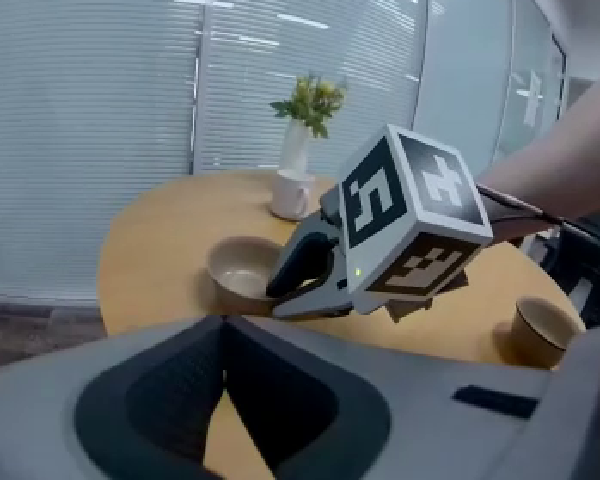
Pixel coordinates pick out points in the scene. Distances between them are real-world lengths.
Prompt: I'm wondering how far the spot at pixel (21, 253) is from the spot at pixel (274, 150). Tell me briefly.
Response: 118.9 cm or so.

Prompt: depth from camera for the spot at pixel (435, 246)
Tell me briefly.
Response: Somewhere near 13.3 cm.

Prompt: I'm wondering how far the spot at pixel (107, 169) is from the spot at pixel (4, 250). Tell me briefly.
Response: Close to 63.7 cm.

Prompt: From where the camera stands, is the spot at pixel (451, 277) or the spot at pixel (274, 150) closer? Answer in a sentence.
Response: The spot at pixel (451, 277) is closer to the camera.

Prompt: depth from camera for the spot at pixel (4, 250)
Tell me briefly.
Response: Roughly 65.1 cm.

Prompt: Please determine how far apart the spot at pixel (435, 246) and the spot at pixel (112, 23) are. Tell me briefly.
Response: roughly 100.9 cm

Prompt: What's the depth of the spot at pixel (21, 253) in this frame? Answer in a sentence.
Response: The camera is 70.0 cm from the spot at pixel (21, 253).

